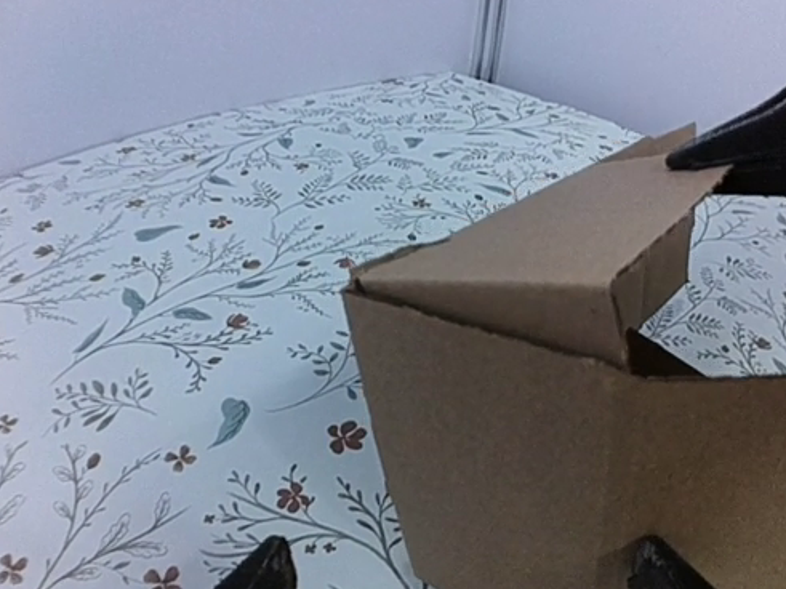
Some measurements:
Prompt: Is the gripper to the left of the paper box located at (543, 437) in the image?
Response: yep

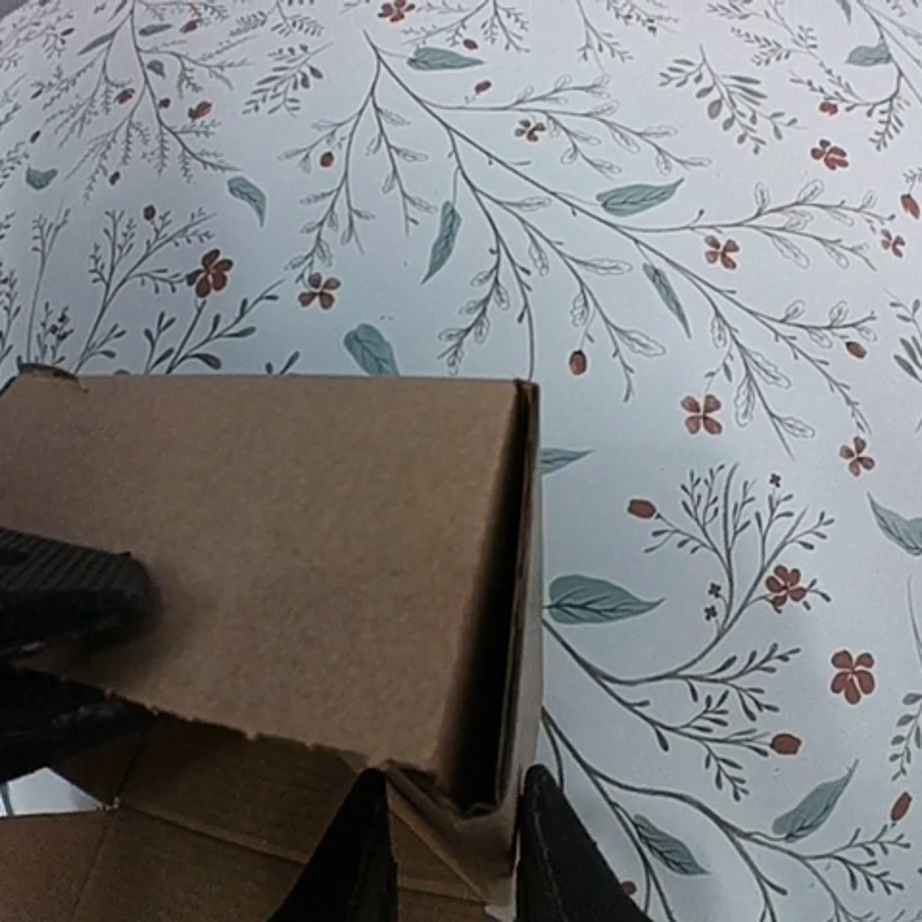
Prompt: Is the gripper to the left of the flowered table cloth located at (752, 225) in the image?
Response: yep

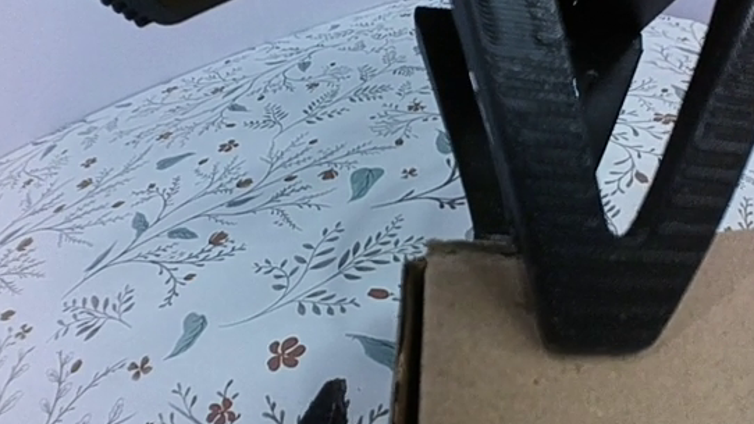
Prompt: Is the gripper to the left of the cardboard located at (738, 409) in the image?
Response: yep

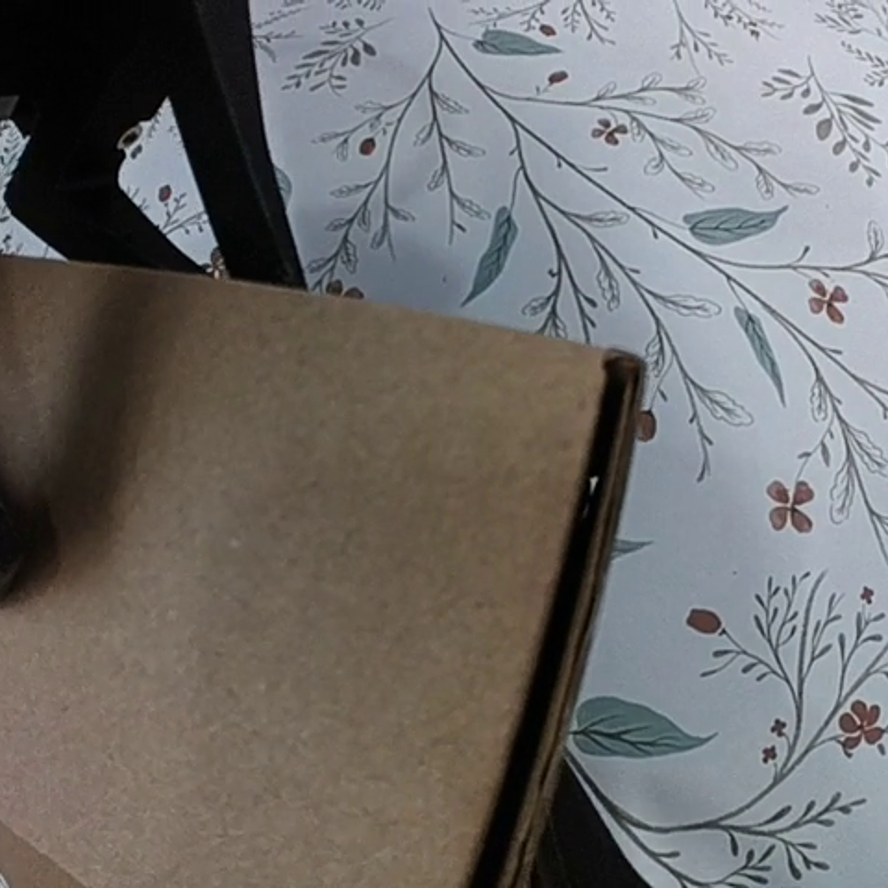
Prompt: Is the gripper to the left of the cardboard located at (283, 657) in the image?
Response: nope

